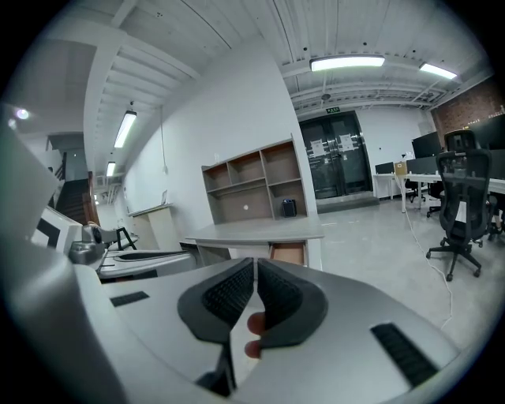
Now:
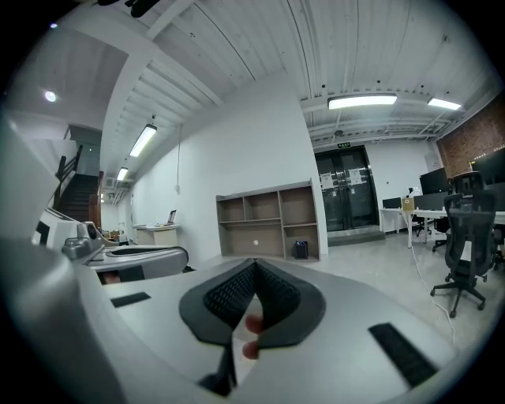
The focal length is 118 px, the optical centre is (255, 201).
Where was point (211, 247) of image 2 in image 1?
[203, 218]
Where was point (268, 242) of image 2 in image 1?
[257, 206]
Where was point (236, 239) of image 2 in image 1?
[226, 207]
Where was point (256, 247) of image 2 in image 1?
[247, 212]
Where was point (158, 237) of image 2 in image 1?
[154, 219]
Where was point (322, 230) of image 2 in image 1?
[308, 187]
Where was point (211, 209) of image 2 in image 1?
[199, 181]
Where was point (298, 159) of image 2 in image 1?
[279, 119]
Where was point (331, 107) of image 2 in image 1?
[314, 69]
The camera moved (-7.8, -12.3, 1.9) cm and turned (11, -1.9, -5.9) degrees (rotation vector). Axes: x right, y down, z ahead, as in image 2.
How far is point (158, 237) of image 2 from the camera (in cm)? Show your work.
Same point in image 1: (154, 219)
Lens distortion: too large to triangulate
Depth ≈ 113.8 cm
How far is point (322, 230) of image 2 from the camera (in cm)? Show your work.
Same point in image 1: (308, 187)
Lens distortion: too large to triangulate
Depth ≈ 83.4 cm
